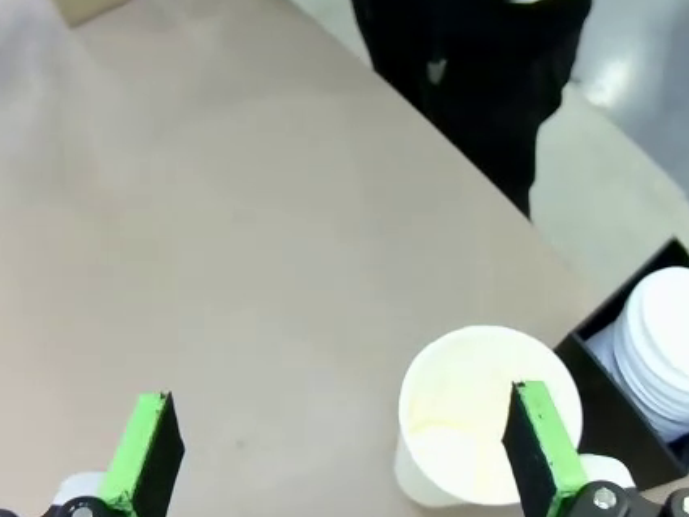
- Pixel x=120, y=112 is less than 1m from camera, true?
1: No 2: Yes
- 2
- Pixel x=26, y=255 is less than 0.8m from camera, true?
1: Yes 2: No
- 1
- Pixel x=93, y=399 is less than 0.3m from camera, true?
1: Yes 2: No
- 2
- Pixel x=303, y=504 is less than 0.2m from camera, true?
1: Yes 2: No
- 2
